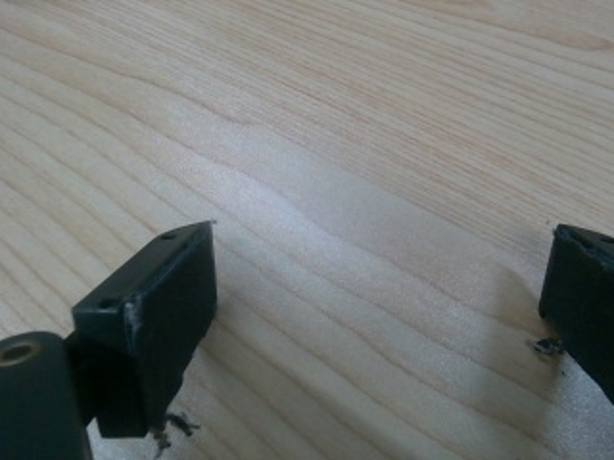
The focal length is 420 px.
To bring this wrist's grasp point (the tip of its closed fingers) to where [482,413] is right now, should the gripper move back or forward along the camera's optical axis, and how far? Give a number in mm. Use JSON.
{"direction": "back", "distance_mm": 21}

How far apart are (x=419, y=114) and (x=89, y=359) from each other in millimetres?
110

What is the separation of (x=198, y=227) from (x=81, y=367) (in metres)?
0.034

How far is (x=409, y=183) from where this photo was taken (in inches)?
4.68

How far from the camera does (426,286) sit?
0.105 meters

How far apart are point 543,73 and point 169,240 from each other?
13.1 centimetres

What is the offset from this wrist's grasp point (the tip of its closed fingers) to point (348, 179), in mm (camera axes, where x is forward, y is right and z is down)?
(10, -5, -21)

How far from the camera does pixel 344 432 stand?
9.1cm

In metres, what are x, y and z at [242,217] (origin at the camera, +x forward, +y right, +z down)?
(0.118, -0.018, -0.003)

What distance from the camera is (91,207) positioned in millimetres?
122

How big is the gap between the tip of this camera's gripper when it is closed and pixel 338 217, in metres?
0.013

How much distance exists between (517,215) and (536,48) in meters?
0.071

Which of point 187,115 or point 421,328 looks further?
point 187,115

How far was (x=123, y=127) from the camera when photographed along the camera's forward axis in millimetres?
135

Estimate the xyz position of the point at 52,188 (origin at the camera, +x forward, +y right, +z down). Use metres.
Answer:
(0.126, -0.074, -0.012)

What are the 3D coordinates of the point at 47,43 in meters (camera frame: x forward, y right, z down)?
(0.156, -0.093, -0.067)

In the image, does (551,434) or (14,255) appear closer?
(551,434)

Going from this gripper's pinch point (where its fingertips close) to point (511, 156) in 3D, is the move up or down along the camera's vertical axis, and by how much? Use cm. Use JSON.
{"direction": "up", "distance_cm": 2.9}

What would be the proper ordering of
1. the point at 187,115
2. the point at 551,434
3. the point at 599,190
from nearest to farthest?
the point at 551,434
the point at 599,190
the point at 187,115

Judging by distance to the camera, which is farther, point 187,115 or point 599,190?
point 187,115

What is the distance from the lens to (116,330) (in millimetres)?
63

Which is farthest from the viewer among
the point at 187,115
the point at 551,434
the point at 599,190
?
the point at 187,115

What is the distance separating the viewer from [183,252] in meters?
0.079

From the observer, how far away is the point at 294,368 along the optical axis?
0.098 metres

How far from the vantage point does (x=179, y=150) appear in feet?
0.425

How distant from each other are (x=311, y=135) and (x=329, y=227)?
32mm

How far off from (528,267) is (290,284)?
0.062 m
